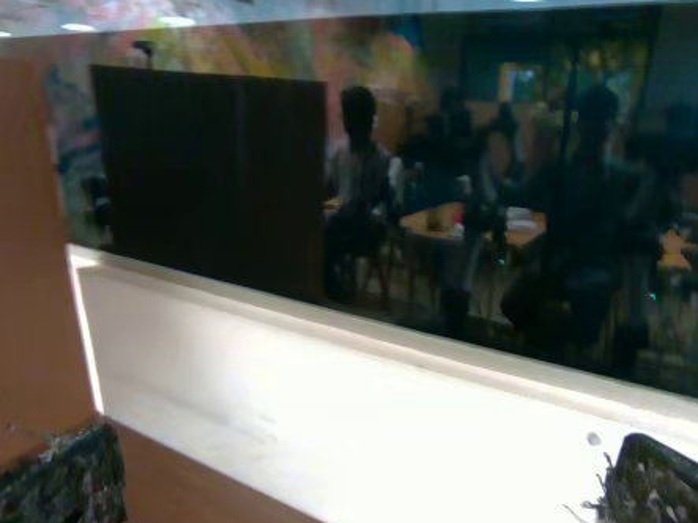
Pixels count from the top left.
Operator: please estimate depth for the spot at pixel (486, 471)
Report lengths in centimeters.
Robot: It's 70.0 centimeters away.
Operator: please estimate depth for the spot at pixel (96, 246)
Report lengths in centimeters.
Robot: It's 113.2 centimeters away.
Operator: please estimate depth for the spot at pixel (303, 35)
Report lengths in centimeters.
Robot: It's 75.6 centimeters away.
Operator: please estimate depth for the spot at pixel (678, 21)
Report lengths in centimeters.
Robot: It's 51.4 centimeters away.
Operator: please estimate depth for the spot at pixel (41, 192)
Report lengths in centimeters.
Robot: It's 105.4 centimeters away.
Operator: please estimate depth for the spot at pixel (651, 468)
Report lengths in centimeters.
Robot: It's 8.0 centimeters away.
